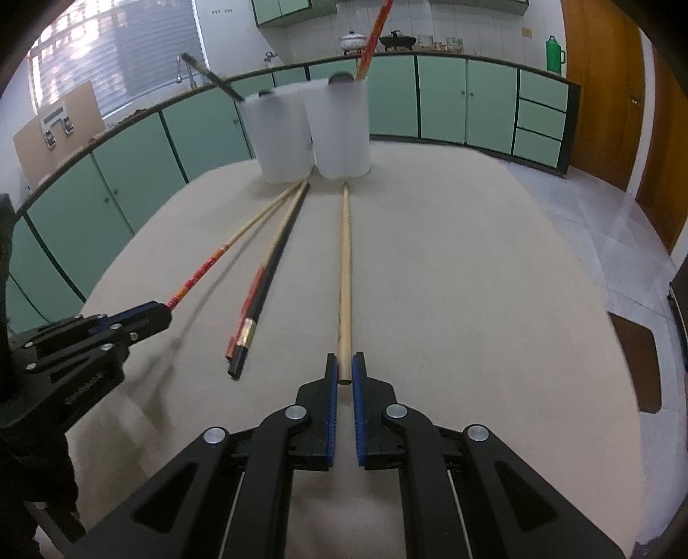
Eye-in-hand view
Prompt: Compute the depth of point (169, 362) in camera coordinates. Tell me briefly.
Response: The camera is 15.9 centimeters from point (169, 362).

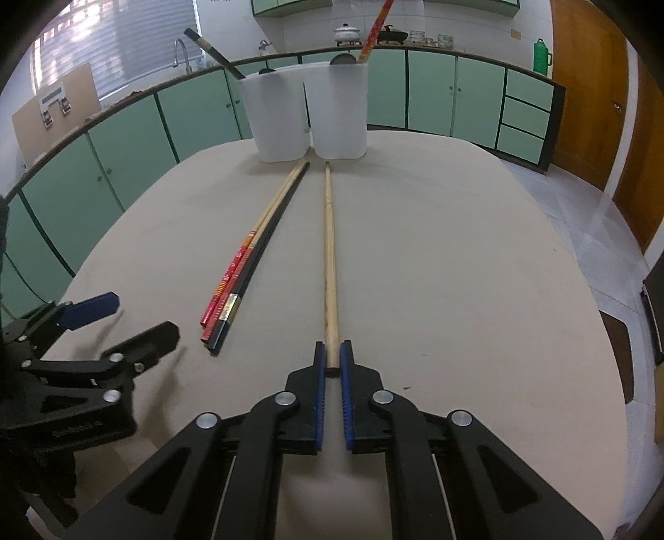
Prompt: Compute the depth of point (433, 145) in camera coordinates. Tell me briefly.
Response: The camera is 31.2 centimeters from point (433, 145).

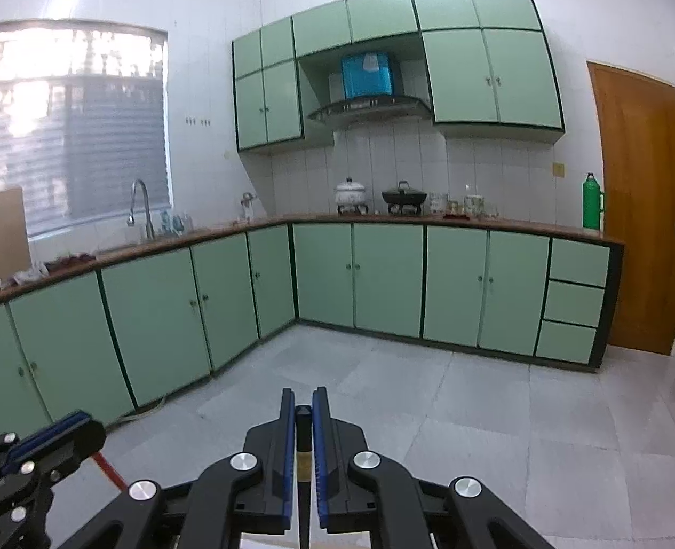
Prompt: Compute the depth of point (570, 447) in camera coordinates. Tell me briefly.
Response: The camera is 96.7 centimeters from point (570, 447).

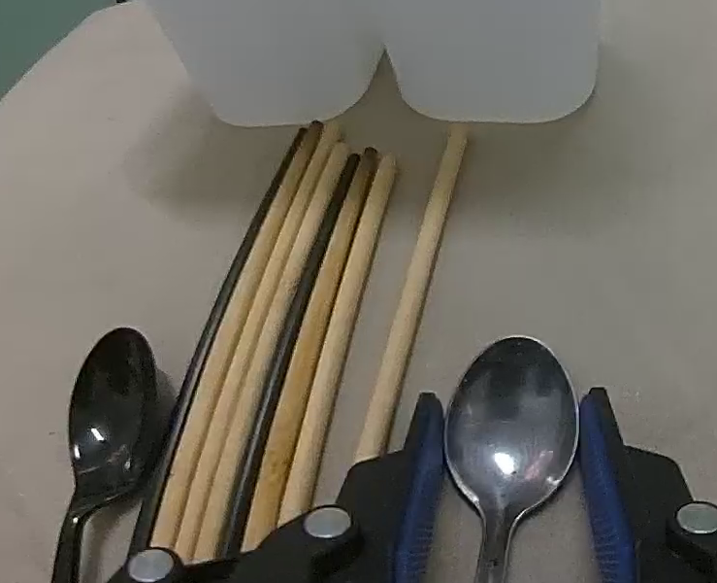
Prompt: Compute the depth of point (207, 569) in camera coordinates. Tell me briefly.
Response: The camera is 8.3 centimeters from point (207, 569).

